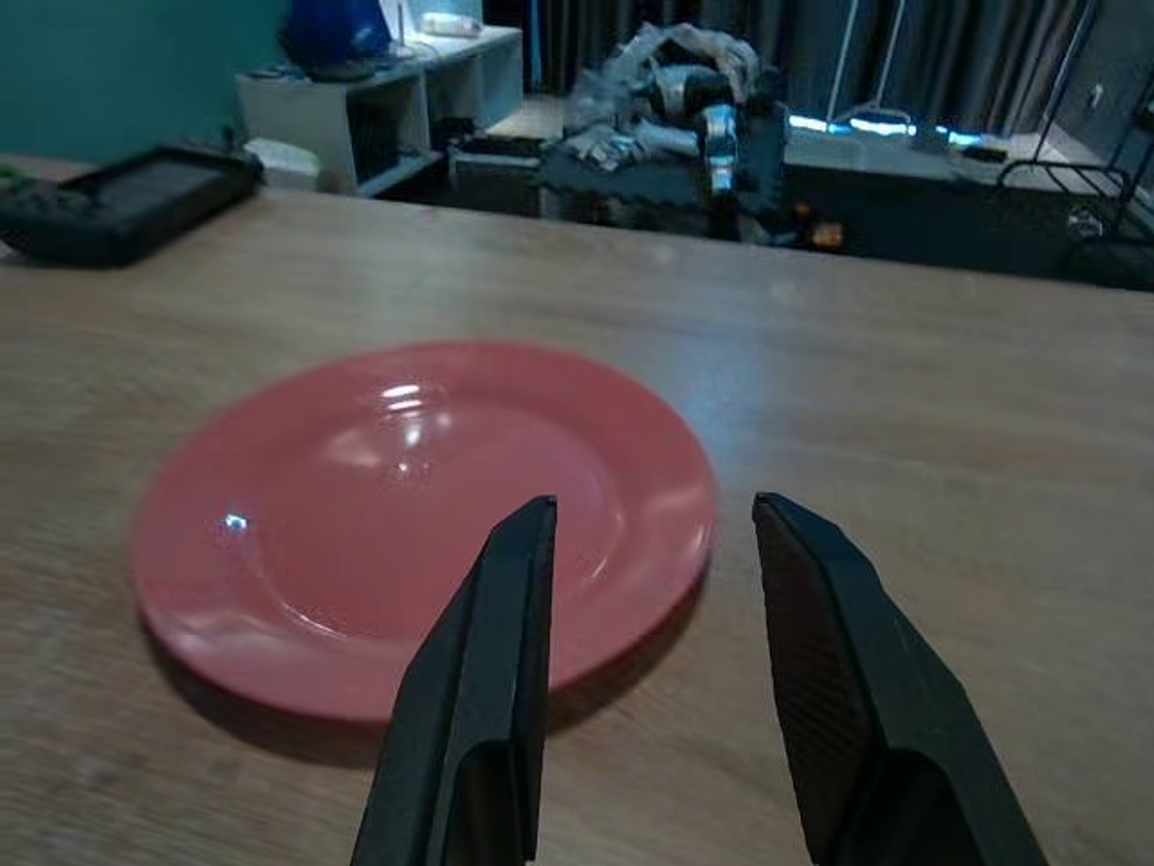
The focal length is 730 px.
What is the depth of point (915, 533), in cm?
27.4
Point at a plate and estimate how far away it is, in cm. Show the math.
Pixel: (311, 531)
Edges: (136, 583), (710, 473)
Span in pixels = √((710 - 136)² + (583 - 473)²) = 584 px
True span ≈ 19.3 cm
Distance from the camera = focal length × true span / span in pixels = 730 × 19.3 / 584 = 24.1 cm
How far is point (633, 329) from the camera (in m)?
0.408
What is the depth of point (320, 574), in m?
0.242
